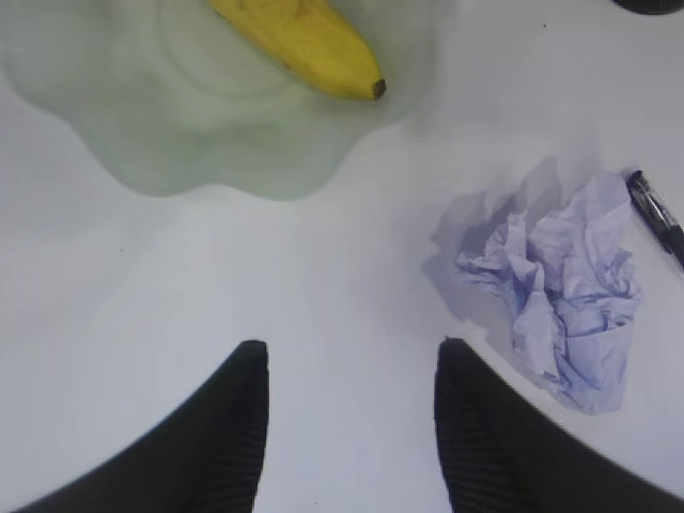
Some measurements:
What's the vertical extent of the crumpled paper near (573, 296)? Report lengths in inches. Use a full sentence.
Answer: In this pose, the height of the crumpled paper near (573, 296) is 2.4 inches.
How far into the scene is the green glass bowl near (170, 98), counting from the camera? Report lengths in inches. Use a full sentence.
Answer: Looking through the camera, the green glass bowl near (170, 98) is about 11.5 inches away.
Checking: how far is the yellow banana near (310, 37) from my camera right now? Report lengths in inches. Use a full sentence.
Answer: Looking through the camera, the yellow banana near (310, 37) is about 10.0 inches away.
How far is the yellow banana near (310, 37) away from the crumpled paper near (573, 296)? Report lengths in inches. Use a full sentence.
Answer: distance from the yellow banana near (310, 37) to the crumpled paper near (573, 296) is roughly 7.1 inches
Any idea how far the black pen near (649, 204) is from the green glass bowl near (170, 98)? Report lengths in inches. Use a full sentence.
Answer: The segment joining the black pen near (649, 204) and the green glass bowl near (170, 98) has a length of 10.8 inches.
